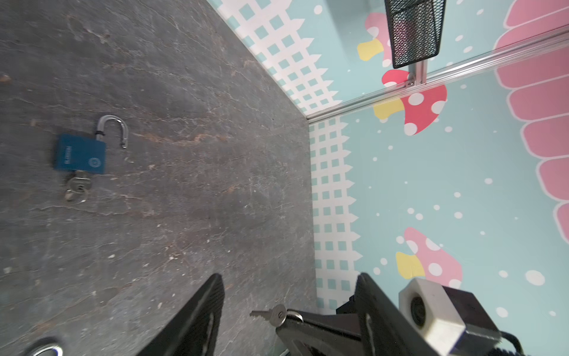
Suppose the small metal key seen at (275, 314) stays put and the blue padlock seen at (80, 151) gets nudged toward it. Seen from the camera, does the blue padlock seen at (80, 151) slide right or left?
right
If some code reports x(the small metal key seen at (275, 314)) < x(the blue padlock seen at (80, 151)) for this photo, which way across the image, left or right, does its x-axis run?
left
